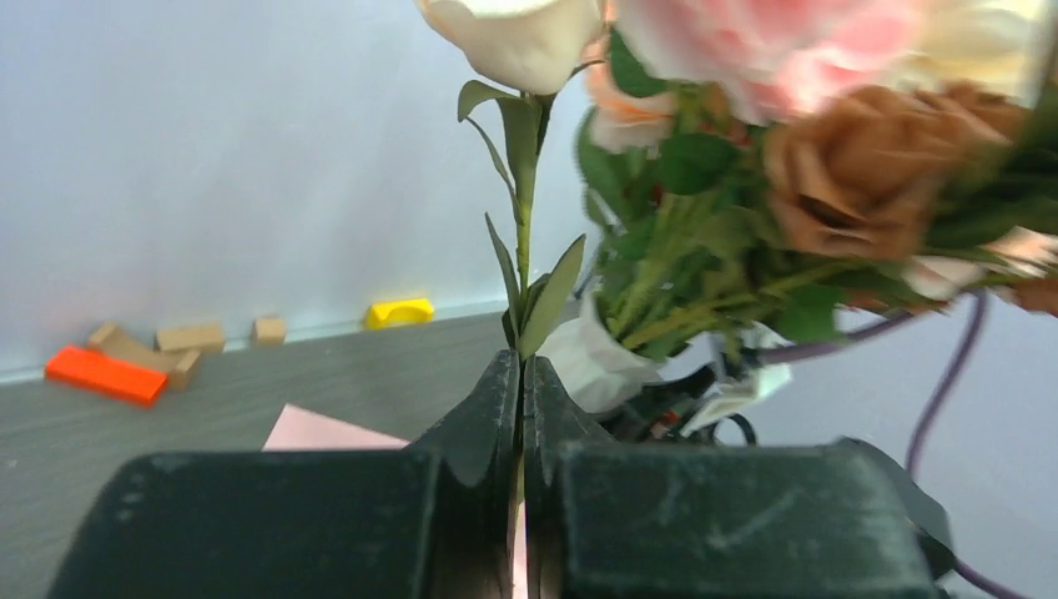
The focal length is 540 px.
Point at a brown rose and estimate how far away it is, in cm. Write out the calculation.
Pixel: (861, 159)
Endpoints: (893, 91), (893, 258)
Apparent span = 258 - 91 = 167 px
True span ~ 4.6 cm
Depth = focal length * true span / apparent span = 540 * 4.6 / 167 = 14.9 cm
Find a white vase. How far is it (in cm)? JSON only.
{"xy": [604, 373], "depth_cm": 35.8}
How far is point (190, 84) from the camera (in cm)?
35.8
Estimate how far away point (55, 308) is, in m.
0.404
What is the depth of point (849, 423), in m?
0.637
